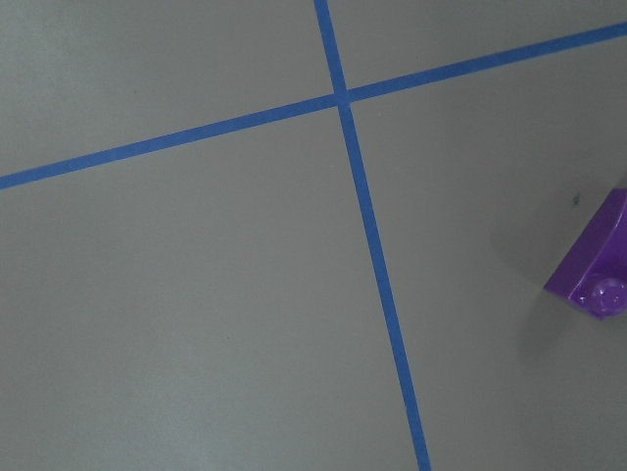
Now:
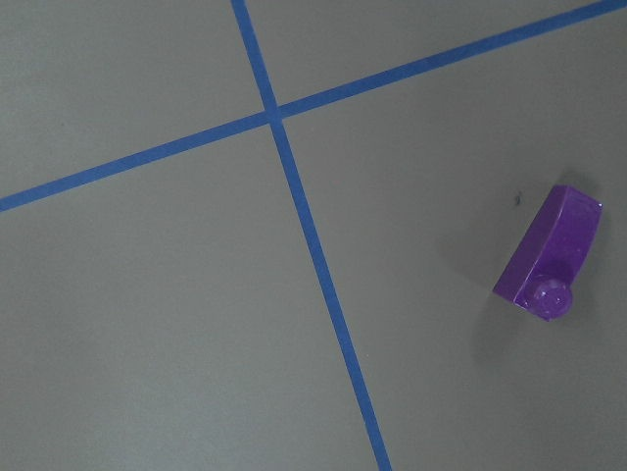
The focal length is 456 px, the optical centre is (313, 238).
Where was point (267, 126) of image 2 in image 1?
[335, 108]
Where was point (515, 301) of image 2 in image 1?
[570, 298]
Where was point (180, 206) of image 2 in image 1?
[243, 181]
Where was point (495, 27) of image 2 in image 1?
[567, 29]
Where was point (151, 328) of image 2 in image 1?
[204, 298]
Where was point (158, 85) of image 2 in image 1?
[232, 61]
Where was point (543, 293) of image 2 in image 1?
[601, 291]
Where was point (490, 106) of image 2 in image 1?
[556, 106]
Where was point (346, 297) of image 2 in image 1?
[398, 283]
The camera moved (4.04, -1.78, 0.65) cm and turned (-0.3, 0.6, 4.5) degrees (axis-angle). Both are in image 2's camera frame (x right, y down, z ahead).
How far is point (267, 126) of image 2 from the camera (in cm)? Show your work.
Same point in image 1: (335, 108)
Lens distortion: small
Corrected for the turn = (335, 108) rotated by (0.3, -0.6, -4.5) degrees = (320, 104)
Shift in x = 320 - 267 = 53 px
Pixels from centre = 320 - 313 = 7 px
Depth = (focal length * move right - pixels from centre * move ahead) / shift = (456 * 4.04 - 7 * 0.65) / 53 = (1842.24 - 4.55) / 53 = 1837.69 / 53 = 34.7 cm
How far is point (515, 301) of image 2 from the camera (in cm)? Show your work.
Same point in image 1: (570, 298)
Lens distortion: small
Corrected for the turn = (570, 298) rotated by (0.3, -0.6, -4.5) degrees = (567, 275)
Shift in x = 567 - 515 = 52 px
Pixels from centre = 567 - 313 = 254 px
Depth = (focal length * move right - pixels from centre * move ahead) / shift = (456 * 4.04 - 254 * 0.65) / 52 = (1842.24 - 165.1) / 52 = 1677.14 / 52 = 32.3 cm
